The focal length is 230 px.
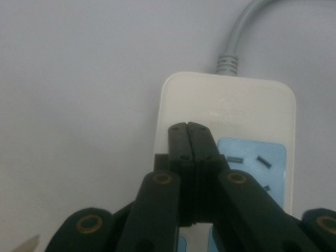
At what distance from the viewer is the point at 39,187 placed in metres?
0.144

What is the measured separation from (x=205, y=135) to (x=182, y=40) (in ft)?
0.299

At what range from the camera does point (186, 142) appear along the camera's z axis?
0.282 ft

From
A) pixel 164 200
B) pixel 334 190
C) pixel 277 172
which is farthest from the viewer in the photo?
pixel 334 190

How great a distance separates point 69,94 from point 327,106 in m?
0.169

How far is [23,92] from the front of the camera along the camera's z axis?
0.153 m

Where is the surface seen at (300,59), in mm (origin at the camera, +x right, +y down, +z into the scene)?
(89, -44, 152)

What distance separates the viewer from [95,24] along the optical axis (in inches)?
6.27

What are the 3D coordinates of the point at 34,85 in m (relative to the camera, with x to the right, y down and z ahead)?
(-0.091, -0.028, 0.154)

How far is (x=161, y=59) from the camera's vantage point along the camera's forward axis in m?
0.154

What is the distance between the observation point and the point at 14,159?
14.7 centimetres

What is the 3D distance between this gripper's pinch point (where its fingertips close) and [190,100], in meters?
0.022

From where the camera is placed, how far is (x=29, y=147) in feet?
0.486

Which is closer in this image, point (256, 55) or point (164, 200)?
point (164, 200)

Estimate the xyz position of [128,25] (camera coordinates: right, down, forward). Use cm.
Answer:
(-2.7, -7.0, 15.8)

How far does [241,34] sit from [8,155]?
0.574 feet

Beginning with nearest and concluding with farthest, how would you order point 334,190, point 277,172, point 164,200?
1. point 164,200
2. point 277,172
3. point 334,190

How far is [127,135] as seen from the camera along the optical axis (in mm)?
148

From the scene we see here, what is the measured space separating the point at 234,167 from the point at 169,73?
0.246 feet

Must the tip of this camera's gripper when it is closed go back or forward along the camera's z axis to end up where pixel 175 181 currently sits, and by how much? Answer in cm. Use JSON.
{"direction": "back", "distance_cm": 4.3}

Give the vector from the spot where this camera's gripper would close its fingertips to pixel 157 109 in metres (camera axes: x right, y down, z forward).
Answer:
(-0.015, -0.017, 0.037)

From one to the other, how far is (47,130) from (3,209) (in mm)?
56

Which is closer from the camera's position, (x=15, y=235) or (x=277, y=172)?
(x=277, y=172)

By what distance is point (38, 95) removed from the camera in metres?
0.153

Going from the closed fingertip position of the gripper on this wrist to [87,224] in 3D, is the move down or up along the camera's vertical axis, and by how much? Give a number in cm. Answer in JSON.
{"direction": "down", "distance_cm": 1.8}

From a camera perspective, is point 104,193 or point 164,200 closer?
point 164,200

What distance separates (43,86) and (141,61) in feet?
0.225
